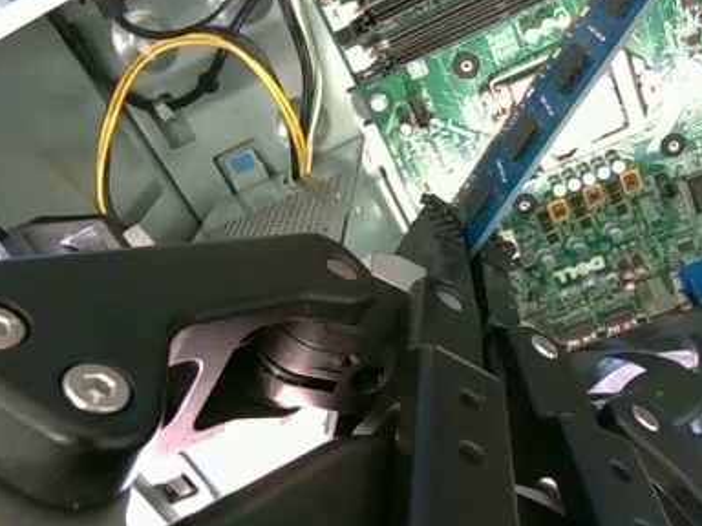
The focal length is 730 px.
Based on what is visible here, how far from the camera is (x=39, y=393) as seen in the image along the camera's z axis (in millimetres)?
73

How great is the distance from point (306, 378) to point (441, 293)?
2.9cm

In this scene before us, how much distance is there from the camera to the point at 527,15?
31.3 centimetres

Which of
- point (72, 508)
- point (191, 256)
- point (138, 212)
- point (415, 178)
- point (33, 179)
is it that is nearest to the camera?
point (72, 508)

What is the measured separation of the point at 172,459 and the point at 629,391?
0.19 m

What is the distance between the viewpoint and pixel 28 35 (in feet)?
0.99

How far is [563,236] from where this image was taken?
362 mm

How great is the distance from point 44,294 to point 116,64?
11.36 inches

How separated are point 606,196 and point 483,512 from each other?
302mm

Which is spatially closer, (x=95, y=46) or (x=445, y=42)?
(x=445, y=42)

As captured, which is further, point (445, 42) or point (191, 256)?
point (445, 42)

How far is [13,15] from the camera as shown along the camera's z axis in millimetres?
187

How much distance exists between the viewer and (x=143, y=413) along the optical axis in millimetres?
76

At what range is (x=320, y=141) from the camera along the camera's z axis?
0.36 metres

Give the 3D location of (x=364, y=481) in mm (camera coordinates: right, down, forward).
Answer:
(2, 25, 81)

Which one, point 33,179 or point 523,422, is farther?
point 33,179

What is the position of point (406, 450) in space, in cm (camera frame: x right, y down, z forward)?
(0.6, 2.2, 8.3)

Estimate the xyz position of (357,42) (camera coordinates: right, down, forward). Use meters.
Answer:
(0.003, -0.094, 0.318)

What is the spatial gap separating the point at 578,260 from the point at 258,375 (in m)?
0.28

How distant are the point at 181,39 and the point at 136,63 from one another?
0.02 m

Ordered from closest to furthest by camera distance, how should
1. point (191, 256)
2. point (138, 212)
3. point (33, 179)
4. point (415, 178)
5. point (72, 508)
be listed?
point (72, 508) < point (191, 256) < point (33, 179) < point (138, 212) < point (415, 178)

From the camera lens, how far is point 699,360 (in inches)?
11.76

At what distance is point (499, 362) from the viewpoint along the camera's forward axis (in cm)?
11.8
